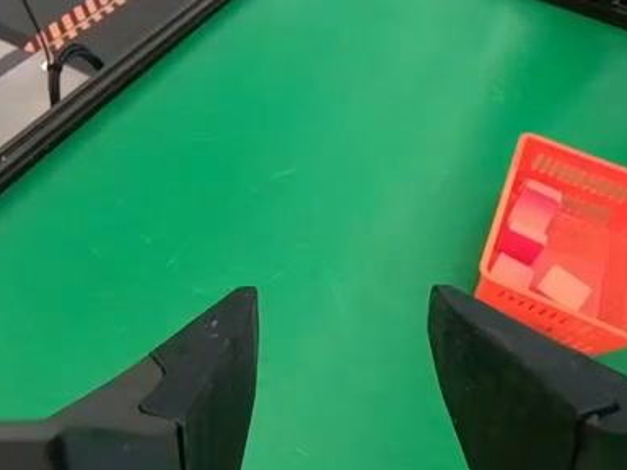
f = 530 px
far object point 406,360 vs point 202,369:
Point 406,360
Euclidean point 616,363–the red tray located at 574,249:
93 millimetres
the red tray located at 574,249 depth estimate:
422 millimetres
